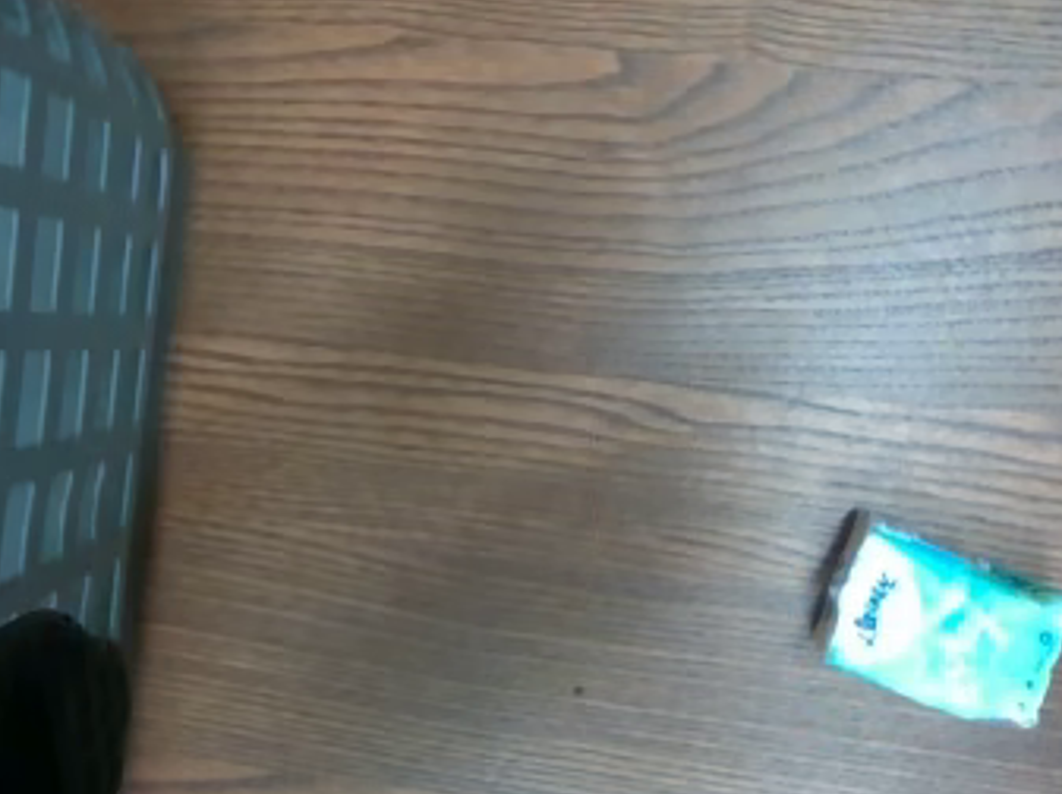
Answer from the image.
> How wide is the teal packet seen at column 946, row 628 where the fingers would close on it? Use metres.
The teal packet seen at column 946, row 628 has a width of 0.049 metres.
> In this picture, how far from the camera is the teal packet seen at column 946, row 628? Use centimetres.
The teal packet seen at column 946, row 628 lies at roughly 34.3 centimetres from the camera.
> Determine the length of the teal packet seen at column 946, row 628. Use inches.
At full length, the teal packet seen at column 946, row 628 measures close to 3.0 inches.
